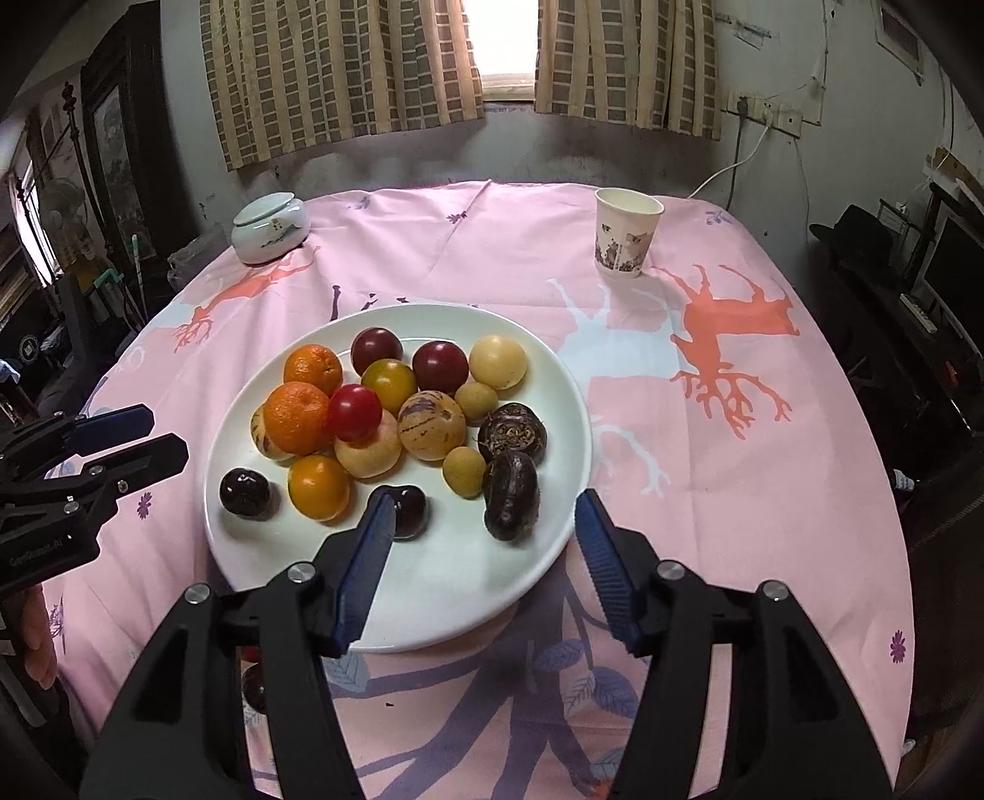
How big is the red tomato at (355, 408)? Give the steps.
Real size ≈ 3.2 cm
Opposite edges: (355, 384), (355, 441)
Size in pixels = 441 - 384 = 57 px
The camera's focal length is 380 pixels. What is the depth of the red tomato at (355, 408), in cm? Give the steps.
Distance from the camera = focal length · real size / size in pixels = 380 · 3.2 / 57 = 21.3 cm
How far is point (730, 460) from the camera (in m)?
0.21
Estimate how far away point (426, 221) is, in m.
0.49
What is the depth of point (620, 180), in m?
0.90
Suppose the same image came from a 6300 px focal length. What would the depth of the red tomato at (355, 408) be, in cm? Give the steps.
Distance from the camera = focal length · real size / size in pixels = 6300 · 3.2 / 57 = 353.7 cm
